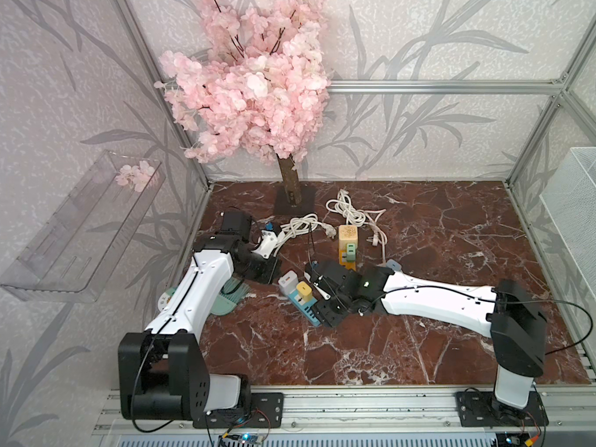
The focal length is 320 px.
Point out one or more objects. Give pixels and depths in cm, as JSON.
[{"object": "beige cube charger plug", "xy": [348, 233], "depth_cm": 97.1}]
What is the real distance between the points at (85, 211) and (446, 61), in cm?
99.1
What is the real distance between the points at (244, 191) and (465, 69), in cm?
84.6
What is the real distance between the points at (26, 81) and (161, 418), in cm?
62.1
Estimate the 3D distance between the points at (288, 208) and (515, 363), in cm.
83.8
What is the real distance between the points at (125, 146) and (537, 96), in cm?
119.6
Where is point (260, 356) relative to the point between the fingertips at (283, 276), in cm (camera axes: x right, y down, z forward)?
-5.8, 20.7, -0.8
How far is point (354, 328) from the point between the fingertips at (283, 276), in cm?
24.4
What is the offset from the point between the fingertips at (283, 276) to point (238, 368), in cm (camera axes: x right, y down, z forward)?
-10.7, 22.9, -2.5
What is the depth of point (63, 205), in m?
0.655
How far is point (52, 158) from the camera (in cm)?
63.2
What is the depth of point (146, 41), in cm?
86.3
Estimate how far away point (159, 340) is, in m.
0.433
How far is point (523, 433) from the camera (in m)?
0.727
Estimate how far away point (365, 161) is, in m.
1.211
